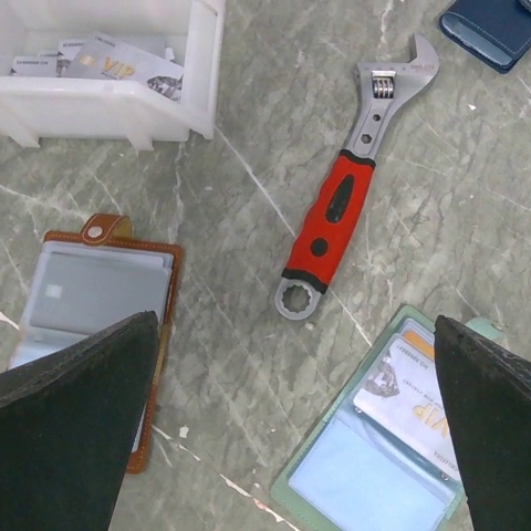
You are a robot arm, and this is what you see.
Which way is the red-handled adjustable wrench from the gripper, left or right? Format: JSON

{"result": "right"}

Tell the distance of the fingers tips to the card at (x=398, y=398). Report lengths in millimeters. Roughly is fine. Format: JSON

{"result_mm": 193}

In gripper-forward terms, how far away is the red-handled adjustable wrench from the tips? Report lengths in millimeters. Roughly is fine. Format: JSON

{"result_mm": 276}

